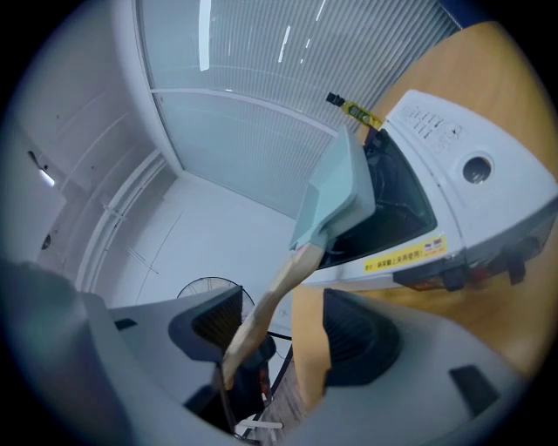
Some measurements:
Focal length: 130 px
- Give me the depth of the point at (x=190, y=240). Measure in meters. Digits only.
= 1.415
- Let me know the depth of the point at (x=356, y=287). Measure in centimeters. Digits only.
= 15.6
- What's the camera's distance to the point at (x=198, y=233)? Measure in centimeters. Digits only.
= 145.4
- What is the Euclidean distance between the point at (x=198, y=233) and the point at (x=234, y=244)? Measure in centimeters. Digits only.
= 47.9
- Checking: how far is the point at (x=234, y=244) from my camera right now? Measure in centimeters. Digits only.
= 146.2
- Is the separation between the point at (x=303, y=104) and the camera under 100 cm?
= Yep.
